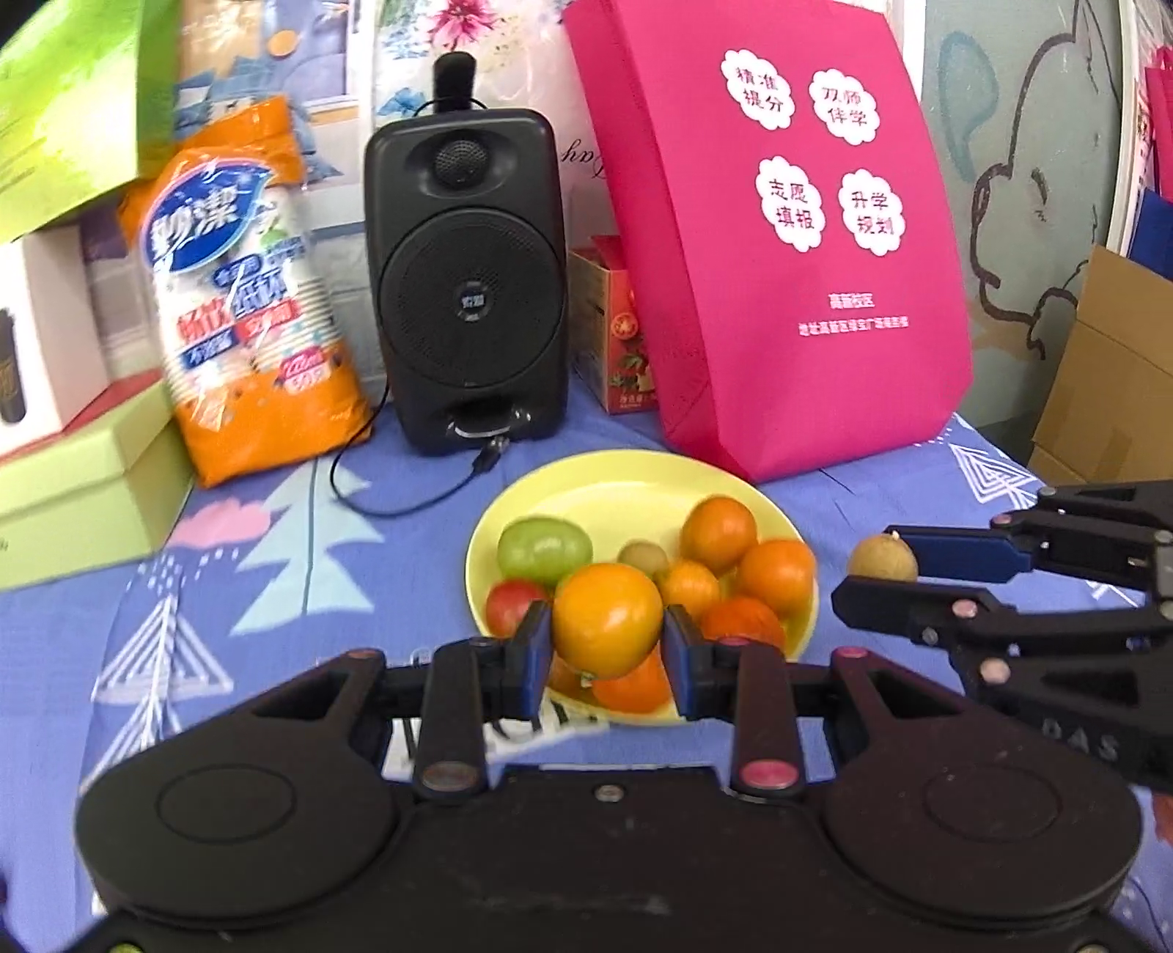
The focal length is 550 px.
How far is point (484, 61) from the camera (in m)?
0.334
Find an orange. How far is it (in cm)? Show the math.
Position in the image: (718, 531)
Edges: (687, 517), (747, 549)
Span in the image = √((747 - 687)² + (549 - 517)²) = 68 px
Physical span ≈ 3.6 cm
Distance from the camera = focal length × physical span / span in the image = 550 × 3.6 / 68 = 29.1 cm
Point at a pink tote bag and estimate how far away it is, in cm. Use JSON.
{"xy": [776, 187], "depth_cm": 32.8}
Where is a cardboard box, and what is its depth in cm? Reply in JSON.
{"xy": [608, 352], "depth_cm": 39.7}
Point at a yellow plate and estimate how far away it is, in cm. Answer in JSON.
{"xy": [621, 494], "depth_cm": 34.8}
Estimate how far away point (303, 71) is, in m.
0.282
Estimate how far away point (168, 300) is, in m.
0.273
